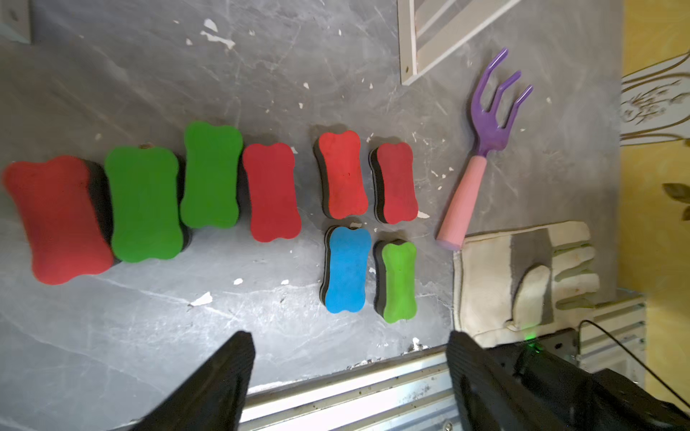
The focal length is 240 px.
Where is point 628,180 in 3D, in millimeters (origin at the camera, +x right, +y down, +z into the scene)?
(523, -50, 443)

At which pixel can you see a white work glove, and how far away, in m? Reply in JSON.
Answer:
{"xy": [523, 276], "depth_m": 0.311}

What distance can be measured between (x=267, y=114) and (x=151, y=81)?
0.08m

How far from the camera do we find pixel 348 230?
215mm

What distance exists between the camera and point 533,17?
32.0cm

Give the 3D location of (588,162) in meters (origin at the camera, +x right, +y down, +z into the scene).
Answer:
(0.371, -0.067, 0.367)

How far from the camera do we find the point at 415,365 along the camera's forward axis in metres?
0.26

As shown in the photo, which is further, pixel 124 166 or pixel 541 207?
pixel 541 207

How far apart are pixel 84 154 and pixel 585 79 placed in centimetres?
59.4

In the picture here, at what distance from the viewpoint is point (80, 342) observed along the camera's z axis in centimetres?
16.6

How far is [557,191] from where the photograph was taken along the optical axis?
1.120 ft

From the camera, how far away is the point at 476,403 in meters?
0.07

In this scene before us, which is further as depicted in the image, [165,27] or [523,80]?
[523,80]

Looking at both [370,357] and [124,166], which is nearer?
[124,166]

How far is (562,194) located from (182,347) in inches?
19.03

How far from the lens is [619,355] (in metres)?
0.39

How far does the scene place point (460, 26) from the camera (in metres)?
0.18

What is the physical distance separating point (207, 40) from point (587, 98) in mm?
509
